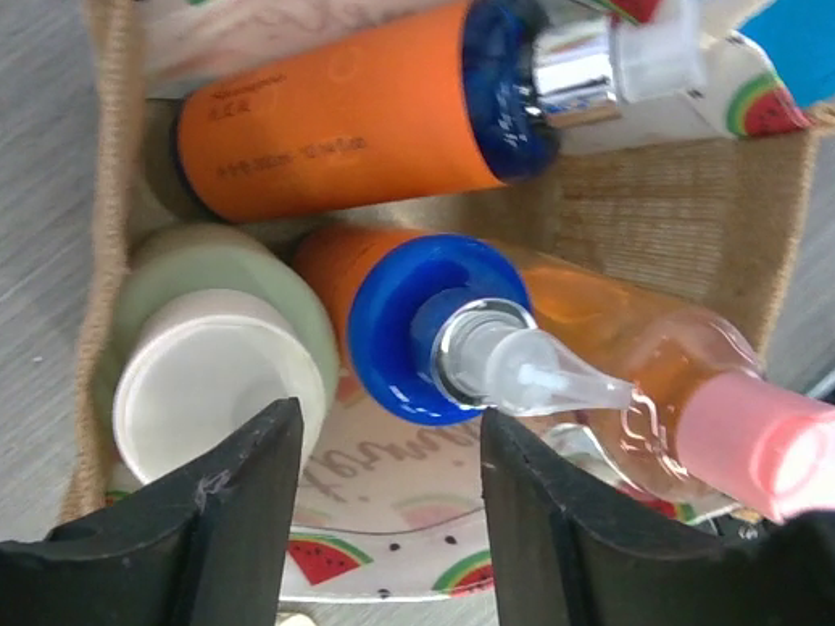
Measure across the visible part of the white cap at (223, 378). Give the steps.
Real size ≈ 4.3 cm
Edge pixels: (115, 395), (314, 365)
Apparent size = √((314 − 115)² + (395 − 365)²) = 201 px
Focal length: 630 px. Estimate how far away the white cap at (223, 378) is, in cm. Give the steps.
Distance from the camera = focal length × real size ÷ apparent size = 630 × 4.3 ÷ 201 = 13.5 cm
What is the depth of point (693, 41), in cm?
16.0
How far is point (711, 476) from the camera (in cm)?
15.3
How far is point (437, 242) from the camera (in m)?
0.177
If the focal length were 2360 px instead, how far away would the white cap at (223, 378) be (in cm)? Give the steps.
Distance from the camera = focal length × real size ÷ apparent size = 2360 × 4.3 ÷ 201 = 50.5 cm
